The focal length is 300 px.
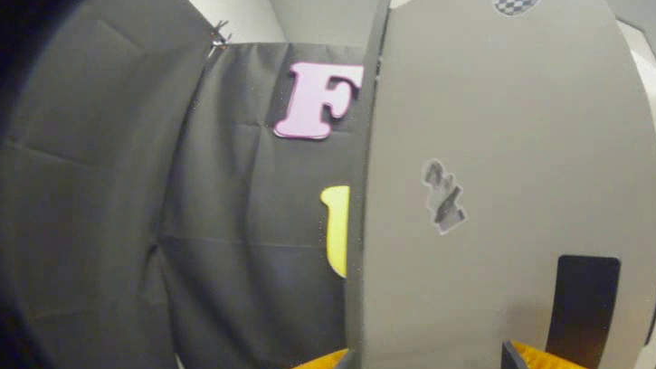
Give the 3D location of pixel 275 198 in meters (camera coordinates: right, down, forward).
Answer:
(-0.165, 0.046, 0.892)

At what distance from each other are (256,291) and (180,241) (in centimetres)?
29.3

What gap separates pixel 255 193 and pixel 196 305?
438 millimetres

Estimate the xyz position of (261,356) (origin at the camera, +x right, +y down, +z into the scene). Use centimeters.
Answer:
(-25.8, 59.3, 75.6)

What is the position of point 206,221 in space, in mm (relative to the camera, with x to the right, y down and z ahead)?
(-385, 116, 841)

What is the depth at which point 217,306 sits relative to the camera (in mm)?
774

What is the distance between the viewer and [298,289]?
2.716 feet

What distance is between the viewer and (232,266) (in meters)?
0.82

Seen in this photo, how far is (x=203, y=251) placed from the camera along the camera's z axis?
80.7 centimetres

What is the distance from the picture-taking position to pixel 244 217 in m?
0.88

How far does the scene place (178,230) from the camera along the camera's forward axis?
81.6 centimetres

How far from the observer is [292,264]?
0.84m

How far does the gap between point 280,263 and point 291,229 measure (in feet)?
0.40

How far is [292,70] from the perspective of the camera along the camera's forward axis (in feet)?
3.36

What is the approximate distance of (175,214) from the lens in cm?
83.0

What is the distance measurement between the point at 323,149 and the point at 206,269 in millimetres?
562

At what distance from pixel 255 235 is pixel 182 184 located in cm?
31.0
